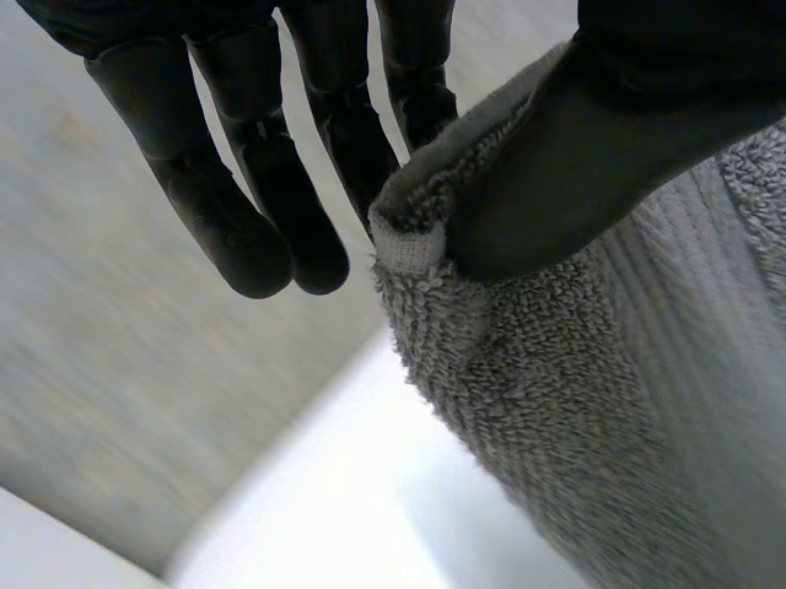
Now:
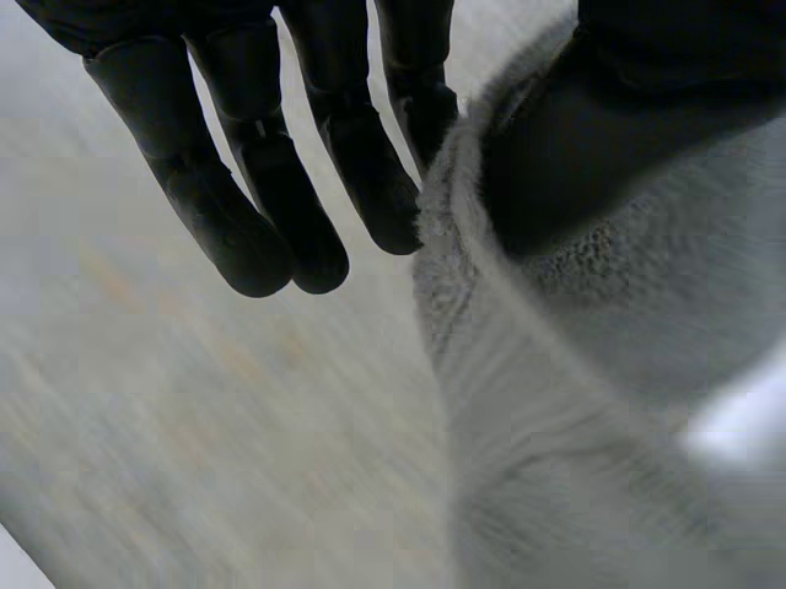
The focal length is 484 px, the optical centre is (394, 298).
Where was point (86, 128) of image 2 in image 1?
out of view
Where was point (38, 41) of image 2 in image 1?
out of view
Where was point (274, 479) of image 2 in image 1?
[60, 262]
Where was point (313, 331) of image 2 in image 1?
[86, 108]
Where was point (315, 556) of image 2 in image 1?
[113, 332]
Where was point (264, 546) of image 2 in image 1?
[58, 325]
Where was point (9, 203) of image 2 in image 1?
out of view
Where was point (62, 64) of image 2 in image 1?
out of view
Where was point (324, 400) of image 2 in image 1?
[108, 184]
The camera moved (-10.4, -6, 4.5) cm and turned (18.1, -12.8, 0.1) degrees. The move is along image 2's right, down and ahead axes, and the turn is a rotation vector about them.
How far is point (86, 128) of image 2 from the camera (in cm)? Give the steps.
In image 1: out of view, so can't triangulate
Depth by eye: about 53.8 cm
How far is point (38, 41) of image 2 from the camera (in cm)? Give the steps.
In image 1: out of view, so can't triangulate
Depth by eye: about 54.5 cm
